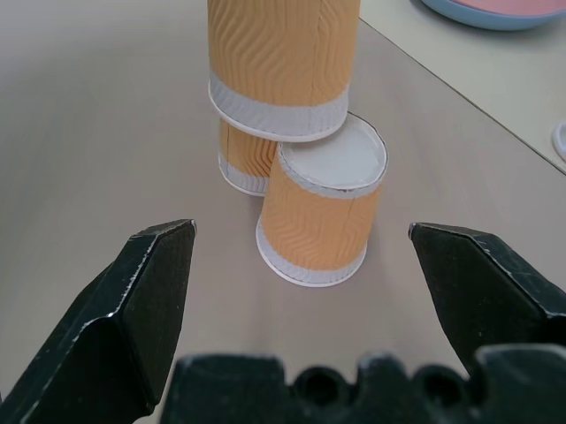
The z-distance from the camera to the surface at x=240, y=312 is 203 mm.
The range from the camera to the surface at x=236, y=277 is 215 mm.
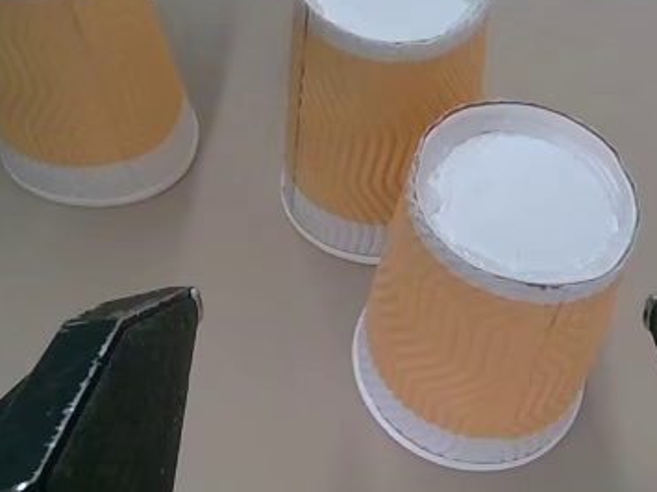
The z-distance from the camera to the surface at x=628, y=4 is 343 mm.
The range from the camera to the surface at x=493, y=433 is 192 mm.
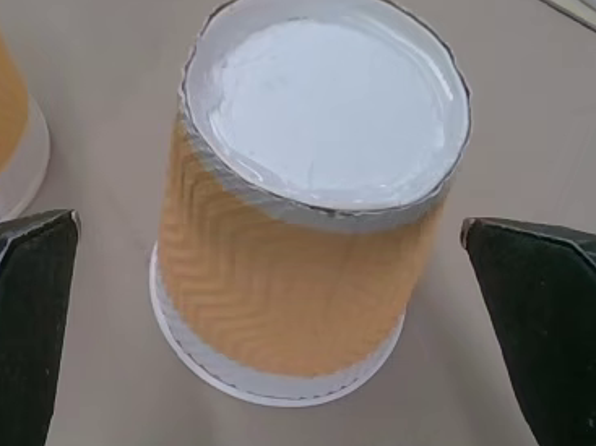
The z-distance from the camera to the surface at x=366, y=187 is 109 mm.
The range from the camera to the surface at x=543, y=210 is 213 mm.
